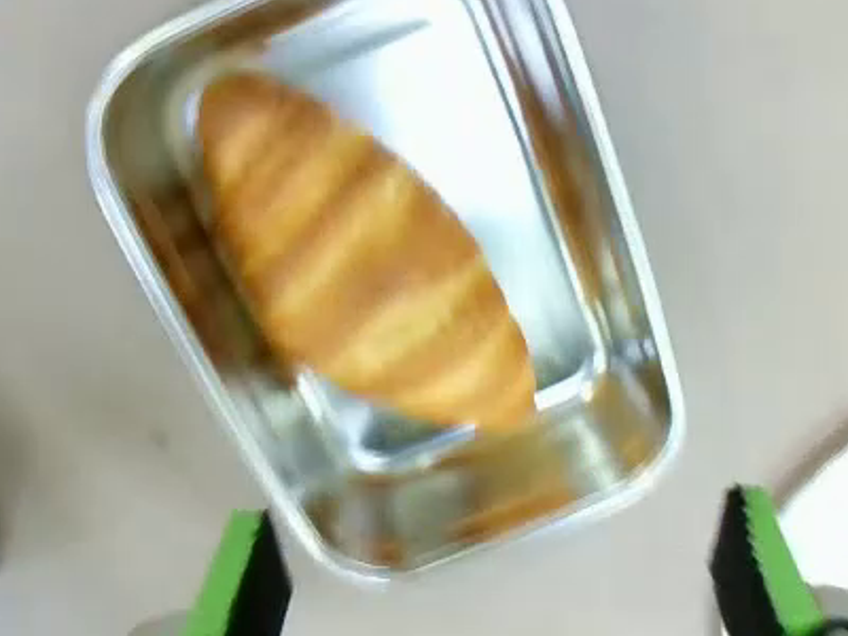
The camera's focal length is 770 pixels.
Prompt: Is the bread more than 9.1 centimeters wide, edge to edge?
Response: no

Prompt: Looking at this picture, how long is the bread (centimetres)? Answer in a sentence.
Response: It comes to about 12.9 centimeters.

